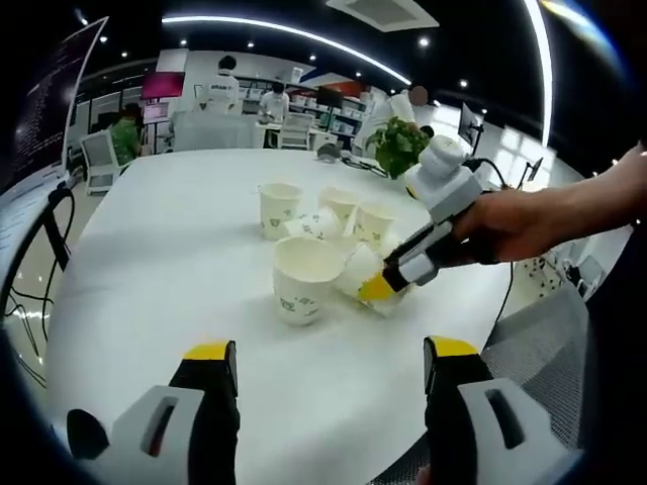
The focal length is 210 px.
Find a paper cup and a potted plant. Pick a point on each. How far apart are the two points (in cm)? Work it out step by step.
Paper cup: pixel (308, 263), depth ≈ 24.0 cm
Potted plant: pixel (398, 141), depth ≈ 72.2 cm
Gap across the image ≈ 50.1 cm
Depth gap = 72.2 - 24.0 = 48.2 cm
Distance = √(gap across the image² + depth gap²) = √(50.1² + 48.2²) = 69.5 cm
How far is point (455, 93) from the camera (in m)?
3.645
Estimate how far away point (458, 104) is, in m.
4.040
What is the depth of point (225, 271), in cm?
28.0
